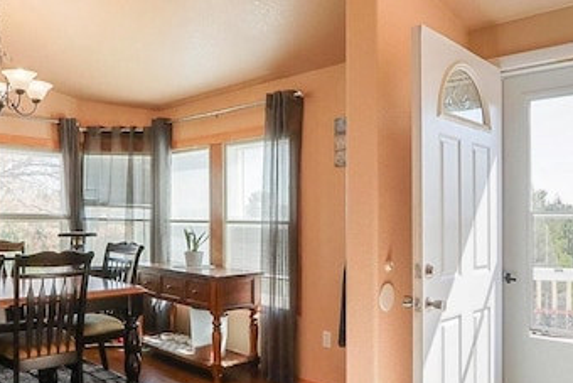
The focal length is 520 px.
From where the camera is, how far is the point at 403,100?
2.59 m

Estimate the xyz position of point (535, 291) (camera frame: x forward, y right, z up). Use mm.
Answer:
(2862, 1280, -528)

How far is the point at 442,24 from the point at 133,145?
324cm

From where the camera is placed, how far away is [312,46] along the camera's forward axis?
3538 millimetres

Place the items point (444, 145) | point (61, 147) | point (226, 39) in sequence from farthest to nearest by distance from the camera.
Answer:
point (61, 147) > point (226, 39) > point (444, 145)

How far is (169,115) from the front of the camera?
205 inches

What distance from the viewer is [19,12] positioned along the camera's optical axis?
3444 millimetres

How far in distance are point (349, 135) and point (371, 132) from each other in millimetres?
127

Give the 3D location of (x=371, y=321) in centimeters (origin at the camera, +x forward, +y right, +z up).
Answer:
(236, 37, -59)

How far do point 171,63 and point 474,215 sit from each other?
2542mm

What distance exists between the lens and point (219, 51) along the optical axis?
3.73 m

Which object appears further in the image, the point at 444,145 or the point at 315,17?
the point at 315,17

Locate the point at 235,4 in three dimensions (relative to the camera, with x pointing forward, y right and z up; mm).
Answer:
(3048, -310, 1068)

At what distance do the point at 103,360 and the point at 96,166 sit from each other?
6.47 ft

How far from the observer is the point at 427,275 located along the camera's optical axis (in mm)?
2240

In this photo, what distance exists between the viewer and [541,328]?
284 centimetres

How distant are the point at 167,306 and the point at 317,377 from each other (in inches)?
68.3

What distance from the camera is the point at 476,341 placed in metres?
2.60

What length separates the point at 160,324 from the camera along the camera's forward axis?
481 cm

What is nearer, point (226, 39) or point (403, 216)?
point (403, 216)

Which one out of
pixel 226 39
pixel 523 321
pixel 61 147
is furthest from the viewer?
pixel 61 147

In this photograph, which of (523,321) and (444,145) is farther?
(523,321)

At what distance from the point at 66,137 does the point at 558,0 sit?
4000mm
